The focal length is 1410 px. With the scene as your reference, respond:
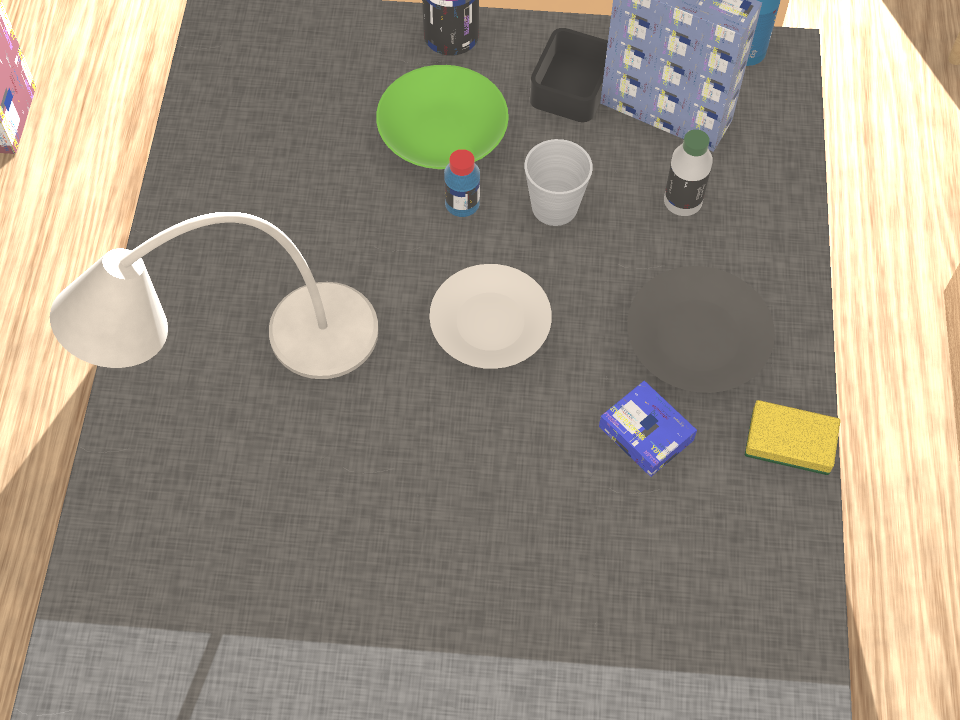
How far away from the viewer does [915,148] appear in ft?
8.59

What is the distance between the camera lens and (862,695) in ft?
6.94

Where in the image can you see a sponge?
[792,437]

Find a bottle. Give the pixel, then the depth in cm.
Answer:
[462, 184], 170.0 cm

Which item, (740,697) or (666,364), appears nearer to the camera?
(740,697)

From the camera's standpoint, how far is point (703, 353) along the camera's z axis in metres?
1.66

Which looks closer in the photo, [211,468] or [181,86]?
[211,468]

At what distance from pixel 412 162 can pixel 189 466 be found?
471mm

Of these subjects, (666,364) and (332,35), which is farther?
(332,35)

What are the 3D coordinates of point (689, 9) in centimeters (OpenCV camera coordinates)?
(24.3, -40.7, 163.7)

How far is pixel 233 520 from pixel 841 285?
1323mm

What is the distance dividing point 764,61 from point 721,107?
19.3cm

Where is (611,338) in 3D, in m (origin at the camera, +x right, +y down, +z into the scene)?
(0.156, -0.026, 1.672)

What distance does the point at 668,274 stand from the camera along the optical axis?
5.555ft

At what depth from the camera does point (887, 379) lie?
2379mm

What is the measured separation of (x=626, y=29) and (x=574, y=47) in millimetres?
170

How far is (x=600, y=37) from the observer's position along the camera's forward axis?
6.239ft

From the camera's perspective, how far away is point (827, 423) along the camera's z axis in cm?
159.1

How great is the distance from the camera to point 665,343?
5.462 ft
